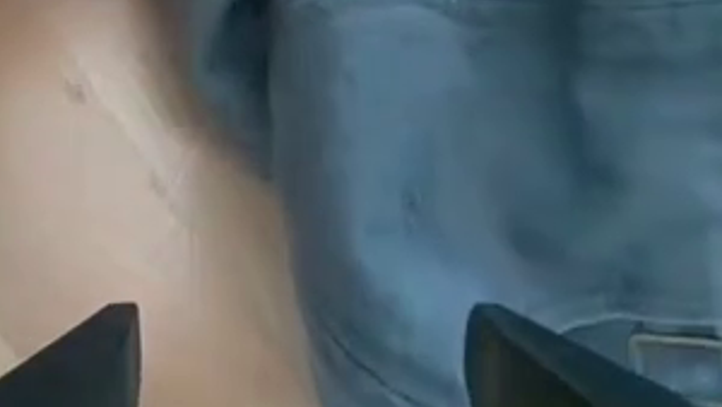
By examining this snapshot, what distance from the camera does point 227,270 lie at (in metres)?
0.176

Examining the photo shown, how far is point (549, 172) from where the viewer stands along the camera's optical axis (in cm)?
15.9

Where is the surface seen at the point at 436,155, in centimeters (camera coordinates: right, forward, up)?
(1.3, 14.7, 0.9)

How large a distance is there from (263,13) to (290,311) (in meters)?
0.070

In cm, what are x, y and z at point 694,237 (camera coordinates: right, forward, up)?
(6.2, 15.8, -0.6)

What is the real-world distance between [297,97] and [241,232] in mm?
48

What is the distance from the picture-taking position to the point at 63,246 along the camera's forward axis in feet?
0.531

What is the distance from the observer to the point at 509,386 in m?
0.098

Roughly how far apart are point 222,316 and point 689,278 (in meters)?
0.096

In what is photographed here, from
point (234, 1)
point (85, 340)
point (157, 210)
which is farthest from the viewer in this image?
point (157, 210)

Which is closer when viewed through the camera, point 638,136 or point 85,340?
point 85,340

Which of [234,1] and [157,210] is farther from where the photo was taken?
[157,210]

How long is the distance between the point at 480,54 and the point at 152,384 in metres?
0.097

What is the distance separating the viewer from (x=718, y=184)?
0.155m

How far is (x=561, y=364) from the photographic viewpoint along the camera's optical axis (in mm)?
87

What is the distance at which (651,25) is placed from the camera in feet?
0.490

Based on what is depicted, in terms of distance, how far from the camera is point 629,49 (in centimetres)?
15.2

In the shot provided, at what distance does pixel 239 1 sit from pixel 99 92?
0.042m

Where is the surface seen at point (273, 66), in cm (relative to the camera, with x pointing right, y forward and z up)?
(-1.7, 14.8, 2.6)

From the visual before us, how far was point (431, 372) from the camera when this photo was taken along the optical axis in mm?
140

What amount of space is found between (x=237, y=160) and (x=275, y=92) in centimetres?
3.6

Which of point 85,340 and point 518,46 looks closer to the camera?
point 85,340

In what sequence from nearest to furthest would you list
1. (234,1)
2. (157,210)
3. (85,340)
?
(85,340), (234,1), (157,210)
